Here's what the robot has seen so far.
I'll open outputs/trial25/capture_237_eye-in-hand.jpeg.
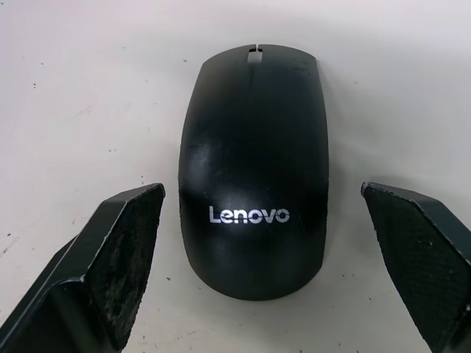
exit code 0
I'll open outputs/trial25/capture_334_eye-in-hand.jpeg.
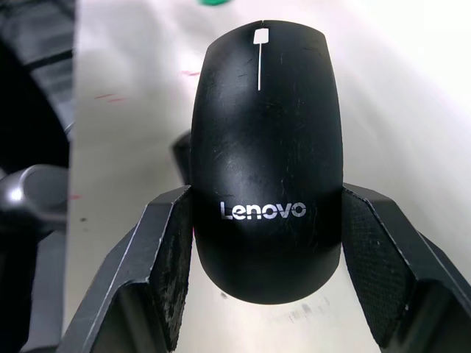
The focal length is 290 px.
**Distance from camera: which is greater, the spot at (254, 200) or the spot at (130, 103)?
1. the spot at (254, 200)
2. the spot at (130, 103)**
2. the spot at (130, 103)

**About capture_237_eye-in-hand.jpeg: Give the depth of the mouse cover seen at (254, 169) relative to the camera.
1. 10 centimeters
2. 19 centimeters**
1. 10 centimeters

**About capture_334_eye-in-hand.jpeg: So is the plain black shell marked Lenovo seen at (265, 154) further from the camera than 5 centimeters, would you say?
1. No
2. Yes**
2. Yes

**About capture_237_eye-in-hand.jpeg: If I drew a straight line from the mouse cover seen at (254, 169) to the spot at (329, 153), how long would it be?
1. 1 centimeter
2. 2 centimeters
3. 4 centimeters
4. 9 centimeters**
3. 4 centimeters

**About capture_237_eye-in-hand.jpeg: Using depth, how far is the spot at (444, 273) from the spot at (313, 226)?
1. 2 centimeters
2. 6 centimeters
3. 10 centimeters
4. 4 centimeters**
4. 4 centimeters

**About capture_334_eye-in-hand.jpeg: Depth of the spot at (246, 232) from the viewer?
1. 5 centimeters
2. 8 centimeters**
2. 8 centimeters

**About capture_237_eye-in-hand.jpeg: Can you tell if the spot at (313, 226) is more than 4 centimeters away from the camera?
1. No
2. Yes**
2. Yes

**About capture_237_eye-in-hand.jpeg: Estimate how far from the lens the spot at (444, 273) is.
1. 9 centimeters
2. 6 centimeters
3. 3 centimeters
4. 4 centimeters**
2. 6 centimeters

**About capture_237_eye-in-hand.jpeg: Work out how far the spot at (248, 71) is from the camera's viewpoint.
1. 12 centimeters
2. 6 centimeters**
1. 12 centimeters

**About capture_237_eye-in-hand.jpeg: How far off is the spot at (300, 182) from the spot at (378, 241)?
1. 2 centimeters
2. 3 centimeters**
2. 3 centimeters

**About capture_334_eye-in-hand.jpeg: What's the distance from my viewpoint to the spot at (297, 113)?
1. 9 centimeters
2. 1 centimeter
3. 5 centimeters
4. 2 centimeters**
1. 9 centimeters

